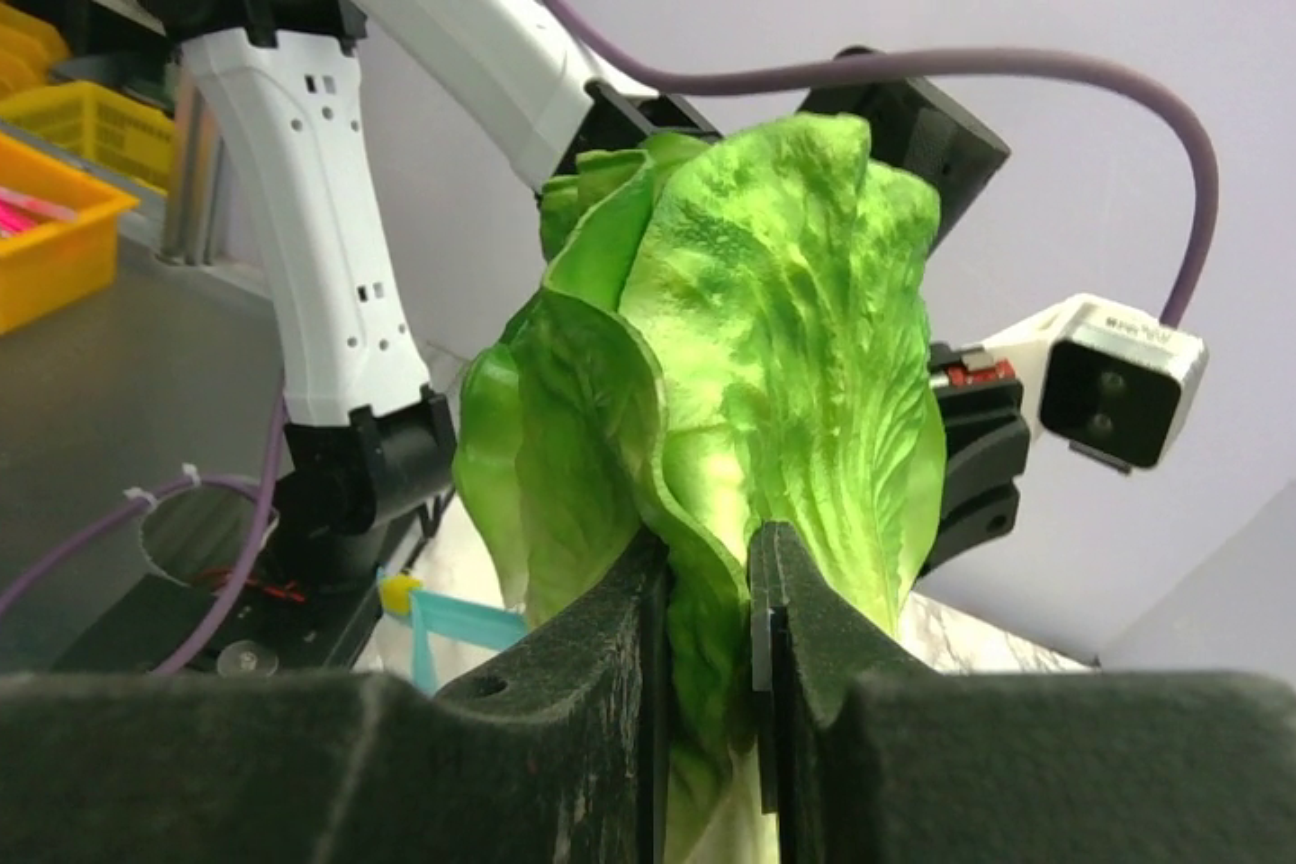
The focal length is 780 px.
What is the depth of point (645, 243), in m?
0.135
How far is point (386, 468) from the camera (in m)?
0.432
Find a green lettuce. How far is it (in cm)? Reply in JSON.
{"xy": [701, 404], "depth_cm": 12.7}
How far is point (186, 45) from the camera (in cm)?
36.5
